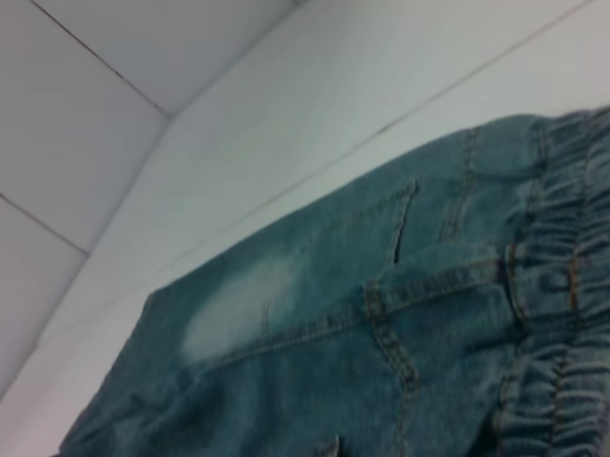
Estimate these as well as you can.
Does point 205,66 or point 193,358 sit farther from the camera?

Point 205,66.

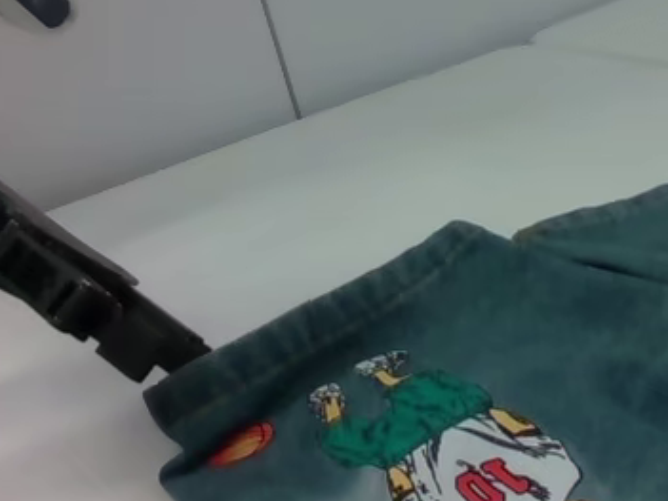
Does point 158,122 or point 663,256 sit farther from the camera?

Point 158,122.

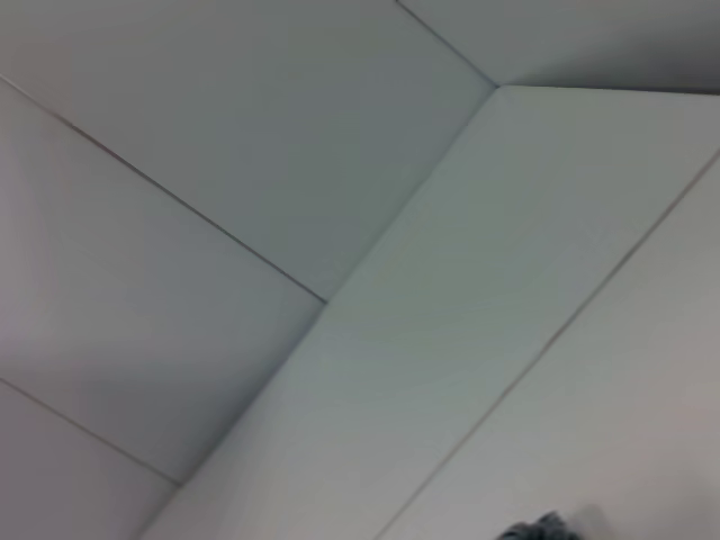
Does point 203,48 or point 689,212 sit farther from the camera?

Point 203,48.

